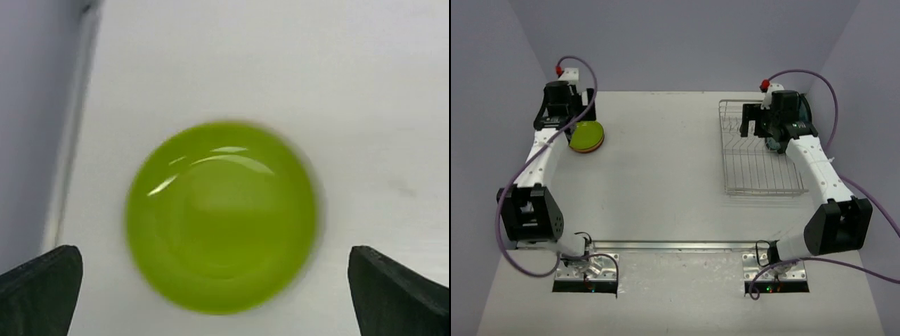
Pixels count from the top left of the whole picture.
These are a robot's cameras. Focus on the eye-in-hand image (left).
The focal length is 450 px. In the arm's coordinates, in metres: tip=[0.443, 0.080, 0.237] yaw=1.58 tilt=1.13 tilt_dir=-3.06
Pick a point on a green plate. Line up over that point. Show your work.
Green plate: at (222, 218)
Going straight down, the gripper lands at: (266, 291)
Offset right in the image: about -0.035 m
Offset up in the image: about 0.061 m
Image right, in the arm's axes = (cos(yaw), sin(yaw)) = (cos(1.58), sin(1.58)) = (-0.009, 1.000)
Image up, in the arm's axes = (-sin(yaw), cos(yaw)) = (-1.000, -0.009)
Move = offset right * image right + offset up * image up = -0.035 * (-0.009, 1.000) + 0.061 * (-1.000, -0.009) = (-0.061, -0.036) m
Target = tip + move = (0.443, 0.080) + (-0.061, -0.036) = (0.382, 0.044) m
Length of the move = sqrt((-0.061)^2 + (-0.036)^2) = 0.071 m
Lined up already (within 0.02 m)? 0.071 >= 0.02, so no
